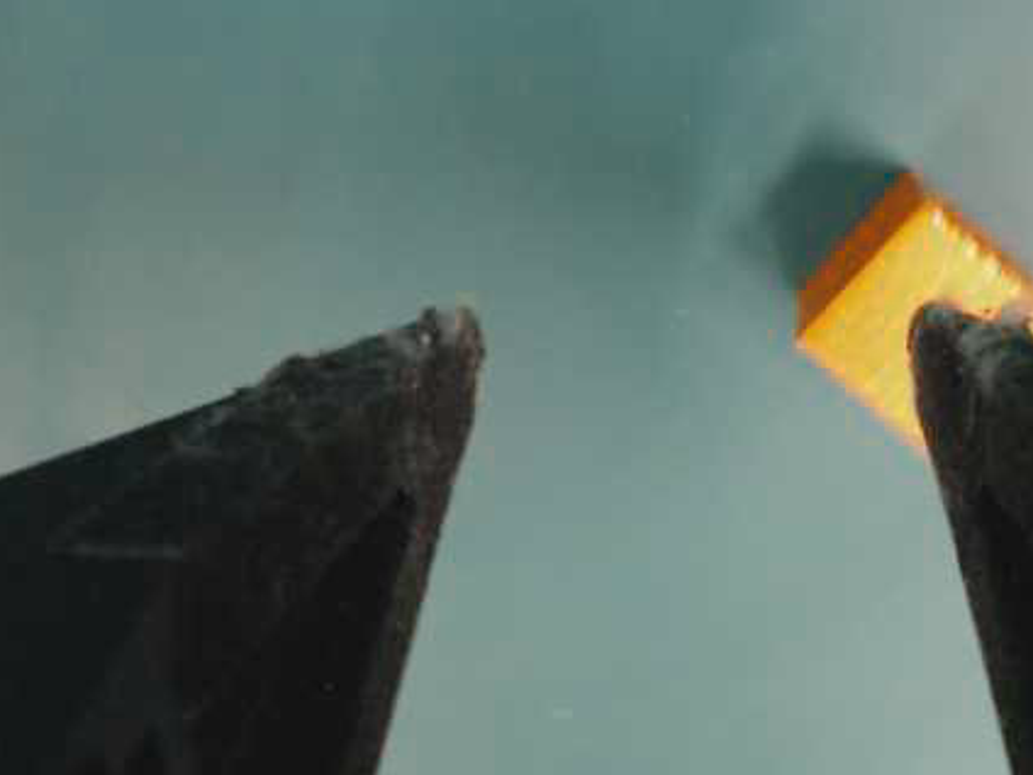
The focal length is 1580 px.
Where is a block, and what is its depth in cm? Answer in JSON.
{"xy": [900, 283], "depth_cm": 21.2}
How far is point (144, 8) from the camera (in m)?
0.23
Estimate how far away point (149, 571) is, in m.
0.09
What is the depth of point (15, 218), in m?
0.24
